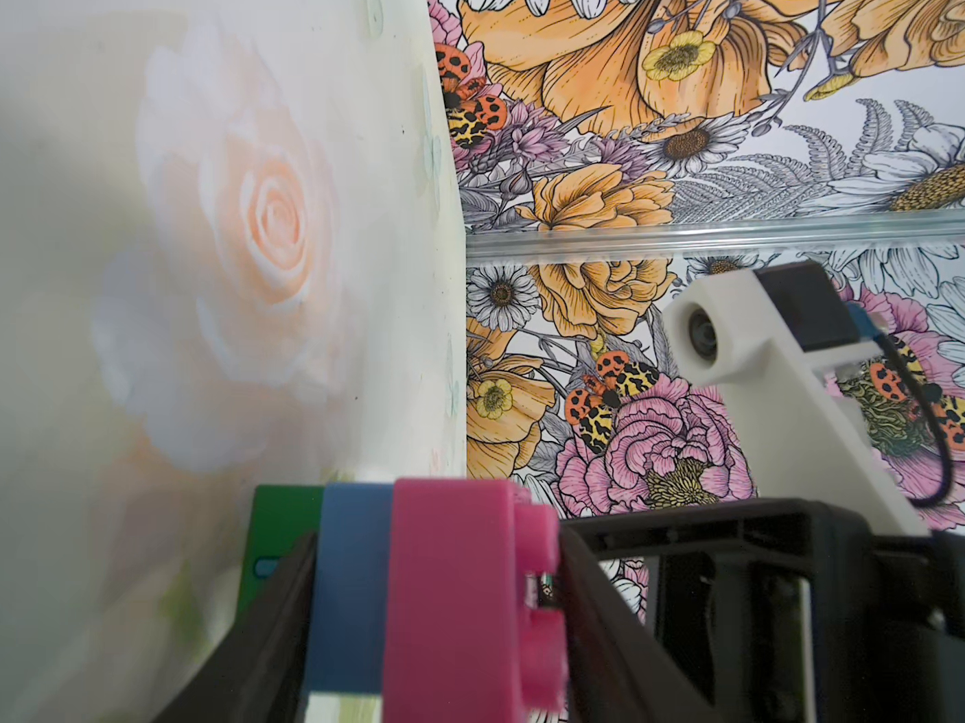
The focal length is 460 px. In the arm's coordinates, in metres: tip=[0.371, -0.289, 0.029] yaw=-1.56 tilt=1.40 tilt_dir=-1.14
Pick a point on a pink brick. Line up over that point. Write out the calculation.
Pink brick: at (460, 599)
Where the gripper would land: (281, 541)
Error right in the picture ~ -0.022 m (measured parallel to the ground, though from here the point appears right of the landing spot)
Error up in the picture ~ 0.008 m (measured parallel to the ground, though from here the point appears below the landing spot)
Picture right, in the arm's axes = (cos(yaw), sin(yaw)) = (cos(-1.56), sin(-1.56)) = (0.011, -1.000)
Picture up, in the arm's axes = (-sin(yaw), cos(yaw)) = (1.000, 0.011)
Move = error right * picture right + error up * picture up = -0.022 * (0.011, -1.000) + 0.008 * (1.000, 0.011) = (0.008, 0.022) m
Target = tip + move = (0.371, -0.289) + (0.008, 0.022) = (0.379, -0.267) m
Length of the move = sqrt(0.008**2 + 0.022**2) = 0.023 m
Already lined up (within 0.02 m)? 0.023 >= 0.02, so no
